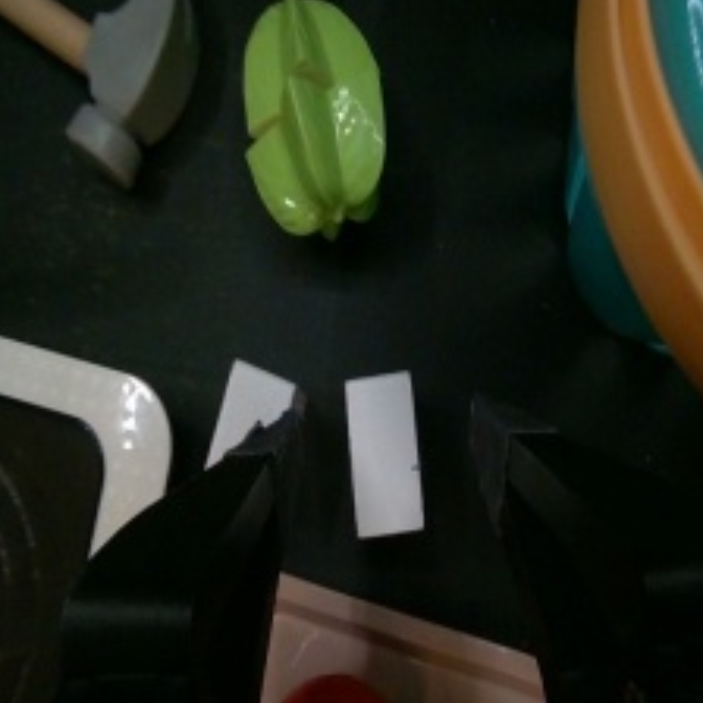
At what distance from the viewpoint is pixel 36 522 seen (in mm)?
158

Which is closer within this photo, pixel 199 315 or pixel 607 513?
pixel 607 513

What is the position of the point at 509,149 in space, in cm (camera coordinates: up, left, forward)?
(5.5, -5.8, 17.9)

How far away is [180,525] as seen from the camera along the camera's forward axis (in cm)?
8.6

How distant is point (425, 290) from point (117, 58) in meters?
0.125

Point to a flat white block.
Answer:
[387, 456]

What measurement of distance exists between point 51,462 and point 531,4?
209mm

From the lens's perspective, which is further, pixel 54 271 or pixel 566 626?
pixel 54 271

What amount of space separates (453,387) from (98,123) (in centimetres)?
14.0

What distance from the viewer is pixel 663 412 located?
162 millimetres

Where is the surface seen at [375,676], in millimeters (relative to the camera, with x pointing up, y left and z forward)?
(-76, -7, 152)

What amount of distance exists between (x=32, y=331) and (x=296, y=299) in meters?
0.099

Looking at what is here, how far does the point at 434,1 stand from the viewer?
7.48 inches

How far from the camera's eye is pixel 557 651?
3.96 inches

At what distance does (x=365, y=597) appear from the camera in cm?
16.1

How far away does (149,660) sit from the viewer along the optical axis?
0.228 ft

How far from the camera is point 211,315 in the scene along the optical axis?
179mm

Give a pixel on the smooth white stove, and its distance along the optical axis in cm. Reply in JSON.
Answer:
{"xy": [42, 475], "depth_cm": 15.9}

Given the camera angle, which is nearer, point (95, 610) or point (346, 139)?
point (95, 610)
